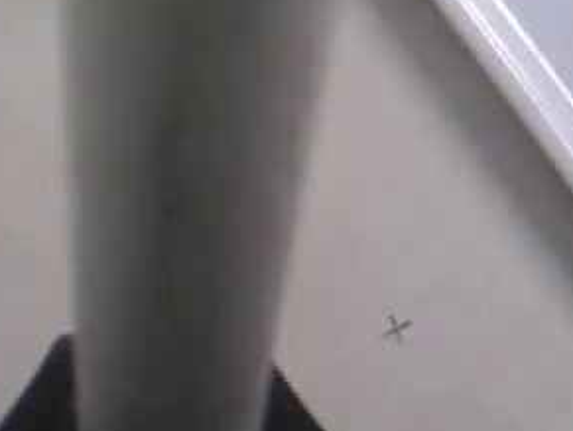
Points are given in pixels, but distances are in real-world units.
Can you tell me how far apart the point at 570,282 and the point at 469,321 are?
3.2 cm

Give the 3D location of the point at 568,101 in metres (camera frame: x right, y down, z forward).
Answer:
(0.085, -0.035, 0.310)

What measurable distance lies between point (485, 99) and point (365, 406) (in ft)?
0.333

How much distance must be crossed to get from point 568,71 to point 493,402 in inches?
4.06

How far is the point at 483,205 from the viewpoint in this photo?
31.0 cm

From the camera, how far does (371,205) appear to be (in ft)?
1.008

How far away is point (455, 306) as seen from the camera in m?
0.309

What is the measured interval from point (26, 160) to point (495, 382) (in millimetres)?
159

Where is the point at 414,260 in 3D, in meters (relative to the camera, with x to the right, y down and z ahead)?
(0.039, 0.014, 0.308)

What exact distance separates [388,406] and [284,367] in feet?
0.109

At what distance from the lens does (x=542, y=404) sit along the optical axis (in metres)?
0.310

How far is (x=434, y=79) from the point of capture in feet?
1.013

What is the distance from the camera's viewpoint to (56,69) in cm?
30.0

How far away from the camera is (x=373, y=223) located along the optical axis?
12.10 inches

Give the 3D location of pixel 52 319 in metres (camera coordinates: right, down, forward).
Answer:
(-0.073, 0.033, 0.299)

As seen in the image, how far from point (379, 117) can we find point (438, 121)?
0.018 m

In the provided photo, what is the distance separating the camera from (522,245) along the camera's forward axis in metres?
0.311

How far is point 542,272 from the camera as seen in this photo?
311 millimetres
